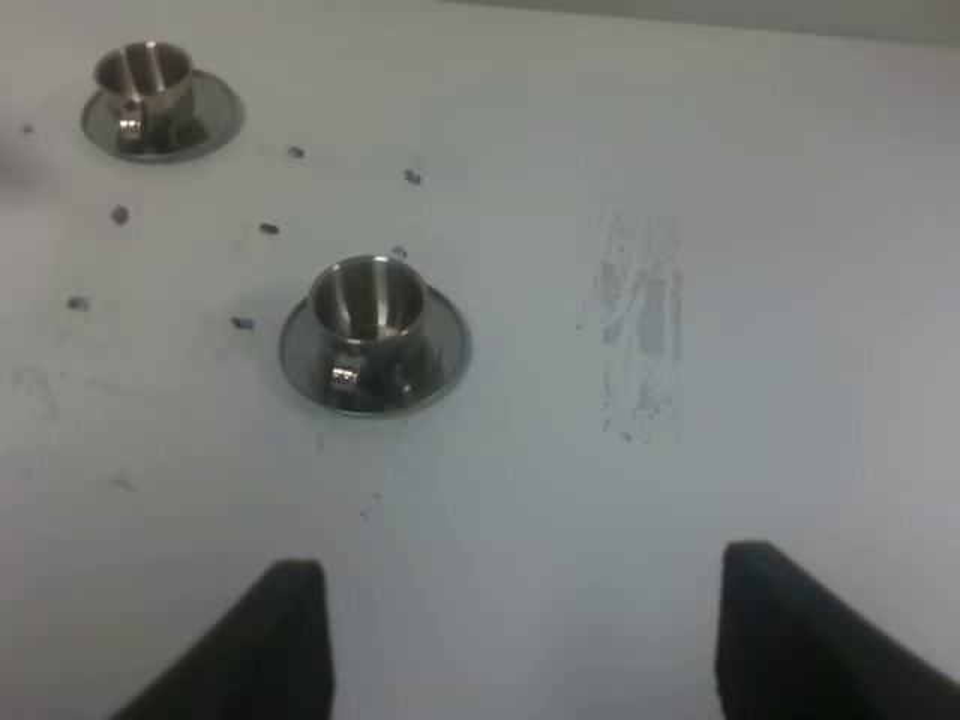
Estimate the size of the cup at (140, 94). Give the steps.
Actual span ~ 5.1 cm
Endpoints: (104, 94), (192, 94)
Span in pixels = 192 - 104 = 88 px
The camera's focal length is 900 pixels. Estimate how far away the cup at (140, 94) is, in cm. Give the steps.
Distance from the camera = focal length * actual span / span in pixels = 900 * 5.1 / 88 = 52.2 cm
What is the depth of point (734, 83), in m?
0.646
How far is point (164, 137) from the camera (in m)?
0.561
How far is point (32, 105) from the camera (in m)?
0.597
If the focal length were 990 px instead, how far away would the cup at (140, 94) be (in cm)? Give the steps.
Distance from the camera = focal length * actual span / span in pixels = 990 * 5.1 / 88 = 57.4 cm
